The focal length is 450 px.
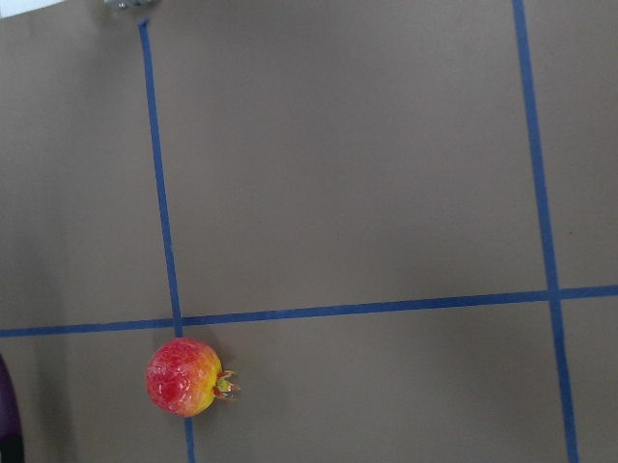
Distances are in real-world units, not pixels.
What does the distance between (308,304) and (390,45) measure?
28.1cm

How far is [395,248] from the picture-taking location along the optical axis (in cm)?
45.5

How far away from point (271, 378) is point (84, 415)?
0.24 m

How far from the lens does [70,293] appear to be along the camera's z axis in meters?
0.54

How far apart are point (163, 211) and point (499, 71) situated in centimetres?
38.5

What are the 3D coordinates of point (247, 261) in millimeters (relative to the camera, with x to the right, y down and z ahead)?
(-68, 35, 490)

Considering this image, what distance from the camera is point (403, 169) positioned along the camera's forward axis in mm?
453

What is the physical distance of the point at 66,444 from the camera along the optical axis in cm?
54.3

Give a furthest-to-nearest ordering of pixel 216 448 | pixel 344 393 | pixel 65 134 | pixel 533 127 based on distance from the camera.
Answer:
pixel 65 134 > pixel 216 448 > pixel 344 393 > pixel 533 127

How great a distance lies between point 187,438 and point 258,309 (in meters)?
0.17

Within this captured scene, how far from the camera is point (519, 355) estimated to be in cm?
43.0

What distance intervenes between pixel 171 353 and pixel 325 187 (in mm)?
231

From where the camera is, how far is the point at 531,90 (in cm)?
42.5

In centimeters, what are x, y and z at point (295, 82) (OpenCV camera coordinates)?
(-1.4, -15.8, 47.7)

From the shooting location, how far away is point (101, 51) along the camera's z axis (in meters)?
0.53

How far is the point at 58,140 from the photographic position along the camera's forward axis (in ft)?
1.78

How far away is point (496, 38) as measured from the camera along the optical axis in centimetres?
43.2

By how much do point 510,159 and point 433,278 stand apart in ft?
0.45

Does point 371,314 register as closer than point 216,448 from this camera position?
Yes

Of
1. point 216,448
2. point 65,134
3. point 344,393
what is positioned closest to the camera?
point 344,393

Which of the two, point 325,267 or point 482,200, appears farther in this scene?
point 325,267

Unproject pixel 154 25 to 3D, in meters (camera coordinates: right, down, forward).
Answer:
(-0.178, -0.236, 0.513)
